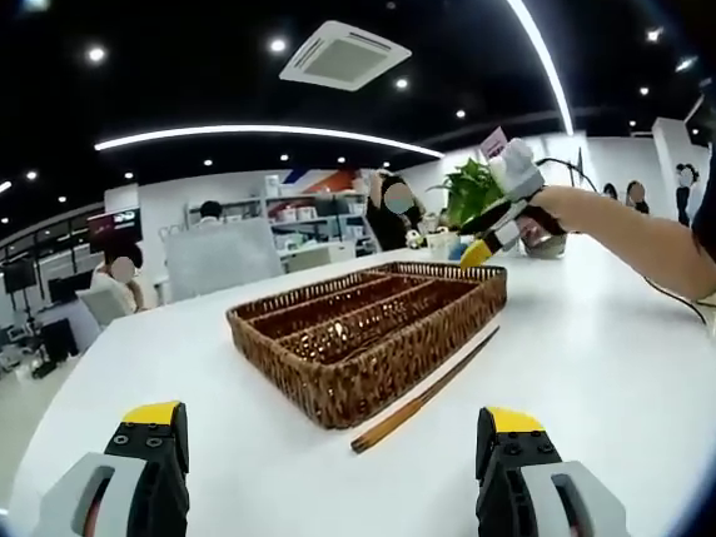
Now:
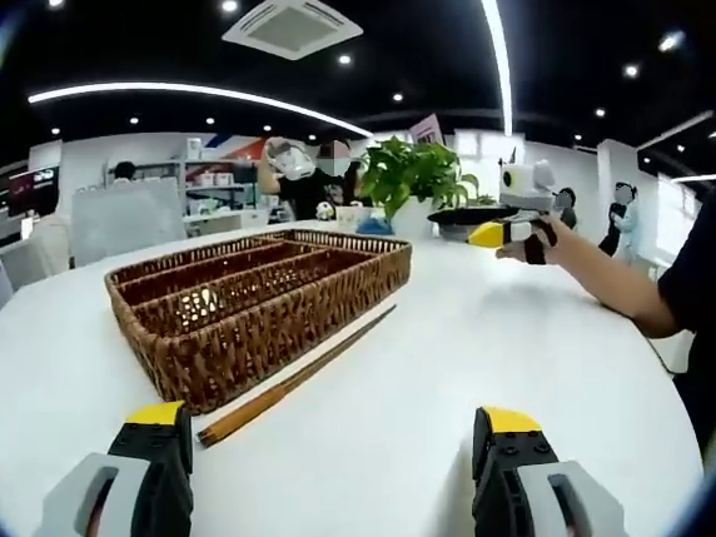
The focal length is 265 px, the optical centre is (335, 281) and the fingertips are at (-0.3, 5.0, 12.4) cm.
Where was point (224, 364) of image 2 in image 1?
[373, 385]
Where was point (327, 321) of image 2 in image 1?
[447, 344]
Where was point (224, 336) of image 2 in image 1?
[377, 360]
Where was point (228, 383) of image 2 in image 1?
[374, 400]
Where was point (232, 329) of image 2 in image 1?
[382, 355]
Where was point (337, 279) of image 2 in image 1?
[454, 308]
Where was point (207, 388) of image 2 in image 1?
[358, 405]
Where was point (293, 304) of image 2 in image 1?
[424, 332]
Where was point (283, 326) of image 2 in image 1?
[417, 350]
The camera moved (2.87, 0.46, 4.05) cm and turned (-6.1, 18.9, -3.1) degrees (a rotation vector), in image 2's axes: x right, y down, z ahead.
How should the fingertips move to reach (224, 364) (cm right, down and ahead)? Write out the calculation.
Same point in image 1: (373, 385)
Lens distortion: too large to triangulate
Depth by eye ≈ 13.8 cm
Right of the camera ≈ -6.4 cm
Down from the camera ≈ 4.8 cm
Offset = (right, down, depth) - fingertips = (-6.4, 4.8, 13.8) - (-0.3, 5.0, 12.4) = (-6.1, -0.2, 1.4) cm
Between the fingers? no
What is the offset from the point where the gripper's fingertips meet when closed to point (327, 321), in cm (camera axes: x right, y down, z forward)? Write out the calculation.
Same point in image 1: (447, 344)
Lens distortion: too large to triangulate
Depth by eye ≈ 21.6 cm
Right of the camera = (x - centre x) × depth / focal length = (327 - 335) × 21.6 / 265 = -0.7 cm
Down from the camera = (y - centre y) × depth / focal length = (321 - 281) × 21.6 / 265 = 3.3 cm
Offset = (right, down, depth) - fingertips = (-0.7, 3.3, 21.6) - (-0.3, 5.0, 12.4) = (-0.4, -1.7, 9.2) cm
Between the fingers? no
